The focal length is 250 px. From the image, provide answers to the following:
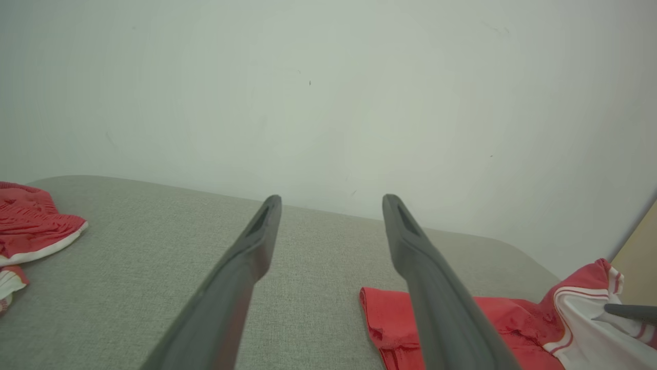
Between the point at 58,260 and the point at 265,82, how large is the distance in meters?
0.470

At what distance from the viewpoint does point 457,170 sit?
726 mm

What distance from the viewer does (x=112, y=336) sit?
19.7 centimetres

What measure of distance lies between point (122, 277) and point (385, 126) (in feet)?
1.946

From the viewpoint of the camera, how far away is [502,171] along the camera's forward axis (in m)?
0.755

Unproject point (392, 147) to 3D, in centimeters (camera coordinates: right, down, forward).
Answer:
(16.9, -13.2, 66.4)

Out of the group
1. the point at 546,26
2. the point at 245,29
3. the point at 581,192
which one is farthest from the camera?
the point at 581,192

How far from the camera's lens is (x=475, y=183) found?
0.754 m

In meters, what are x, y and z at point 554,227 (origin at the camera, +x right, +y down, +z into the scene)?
(0.827, 0.116, 0.887)

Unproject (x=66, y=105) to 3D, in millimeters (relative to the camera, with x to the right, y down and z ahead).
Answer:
(-564, -195, 498)

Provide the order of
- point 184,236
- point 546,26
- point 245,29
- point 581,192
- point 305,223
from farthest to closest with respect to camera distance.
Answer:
point 581,192
point 546,26
point 245,29
point 305,223
point 184,236

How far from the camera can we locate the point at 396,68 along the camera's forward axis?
593mm

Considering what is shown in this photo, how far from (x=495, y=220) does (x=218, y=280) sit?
95.7 centimetres

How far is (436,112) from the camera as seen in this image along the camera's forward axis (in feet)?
2.133

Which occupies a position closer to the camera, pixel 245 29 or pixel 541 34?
pixel 245 29

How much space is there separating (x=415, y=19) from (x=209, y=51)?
46.7 centimetres

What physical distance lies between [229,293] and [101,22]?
2.268ft

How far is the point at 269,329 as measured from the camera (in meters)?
0.240

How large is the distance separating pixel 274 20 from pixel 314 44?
0.311ft

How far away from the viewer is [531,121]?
711 mm

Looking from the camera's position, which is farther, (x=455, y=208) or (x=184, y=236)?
(x=455, y=208)

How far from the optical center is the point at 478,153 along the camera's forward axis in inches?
28.32

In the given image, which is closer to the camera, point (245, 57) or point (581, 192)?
point (245, 57)
